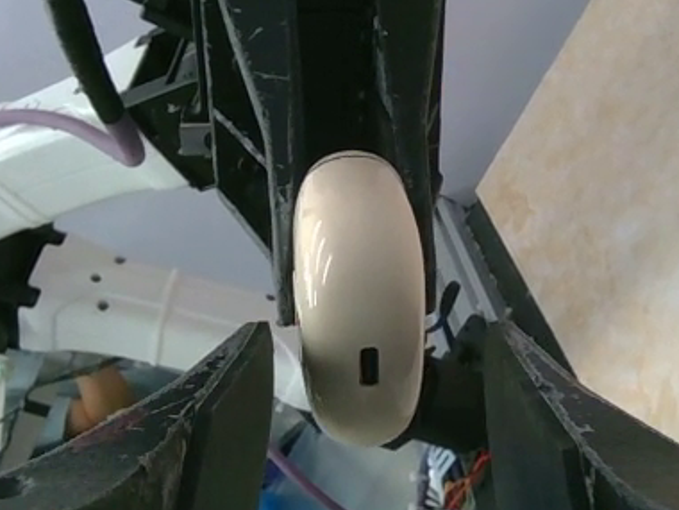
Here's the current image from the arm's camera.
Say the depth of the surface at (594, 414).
Somewhere near 9.6 centimeters.

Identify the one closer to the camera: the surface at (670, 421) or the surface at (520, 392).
That would be the surface at (520, 392).

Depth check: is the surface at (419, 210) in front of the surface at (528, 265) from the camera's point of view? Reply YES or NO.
YES.

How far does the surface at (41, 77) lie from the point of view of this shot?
It's about 73.3 centimeters away.

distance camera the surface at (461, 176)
Depth: 82.4 centimeters.

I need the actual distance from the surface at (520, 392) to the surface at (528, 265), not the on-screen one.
Just about 53.7 centimeters.

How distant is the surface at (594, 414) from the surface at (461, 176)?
I'd say 74.3 centimeters.

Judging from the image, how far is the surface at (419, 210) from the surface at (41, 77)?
Approximately 65.2 centimeters.

